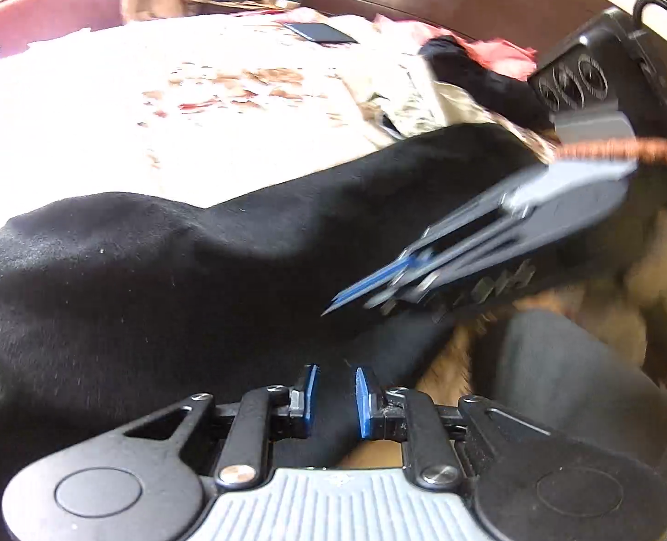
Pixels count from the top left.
Which has more distance from the camera: the grey-clad leg or the spot at pixel (149, 454)? Use a full sentence.
Of the spot at pixel (149, 454) and the grey-clad leg, the one sitting further away is the grey-clad leg.
floral bedspread visible? (yes/no)
yes
The dark phone vs the spot at pixel (286, 347): is the first one farther from the camera? (yes/no)
yes
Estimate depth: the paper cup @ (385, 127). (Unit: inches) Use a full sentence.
No paper cup in view, so I can't say.
